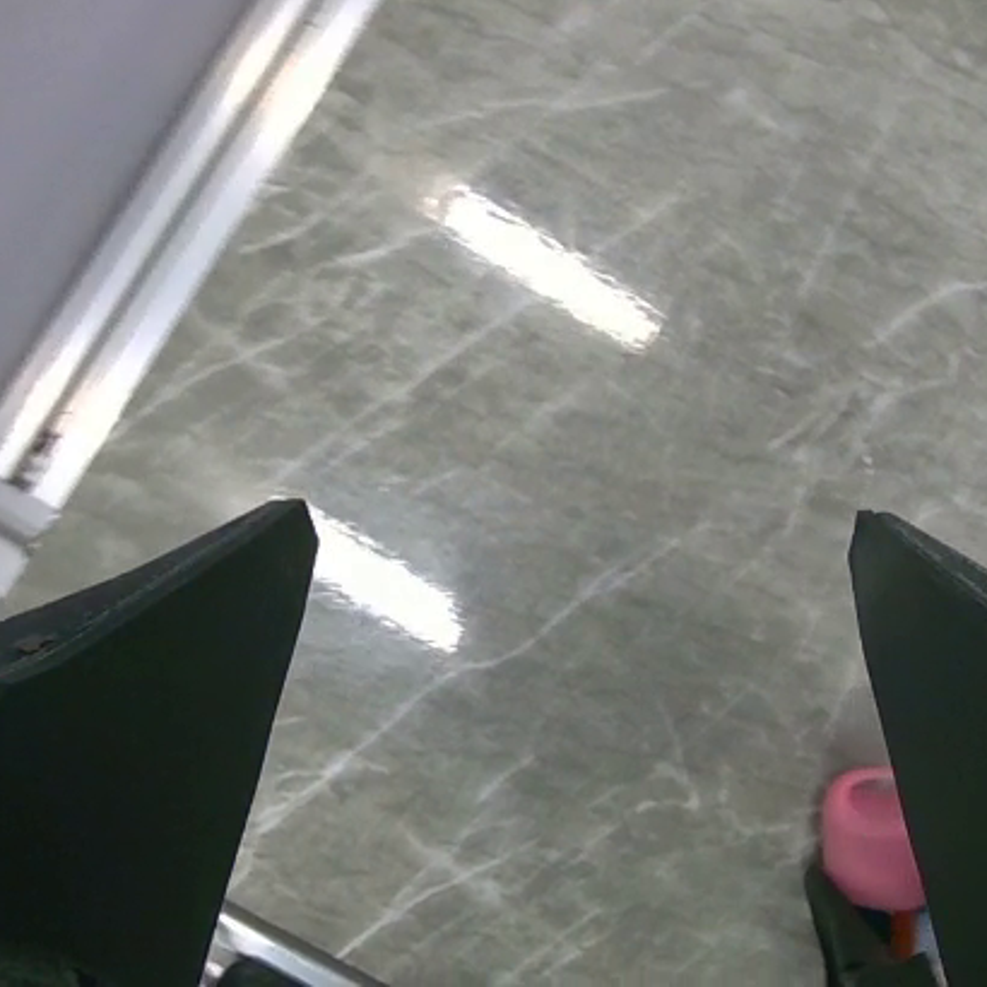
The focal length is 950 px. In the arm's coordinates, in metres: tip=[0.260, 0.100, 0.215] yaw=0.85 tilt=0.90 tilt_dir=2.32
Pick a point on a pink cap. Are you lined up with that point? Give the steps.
Pink cap: at (870, 860)
Spot straight below the gripper: (534, 465)
Error right in the image ≈ 0.120 m
Error up in the image ≈ -0.138 m
Image right, in the arm's axes = (cos(yaw), sin(yaw)) = (cos(0.85), sin(0.85)) = (0.660, 0.751)
Image up, in the arm's axes = (-sin(yaw), cos(yaw)) = (-0.751, 0.660)
Move = error right × image right + error up × image up = 0.120 × (0.660, 0.751) + (-0.138) × (-0.751, 0.660) = (0.183, -0.001) m
Target = tip + move = (0.260, 0.100) + (0.183, -0.001) = (0.443, 0.099) m
Length of the move = √(0.183² + (-0.001)²) = 0.183 m
Lined up (within 0.02 m)? 0.183 ≥ 0.02, so no
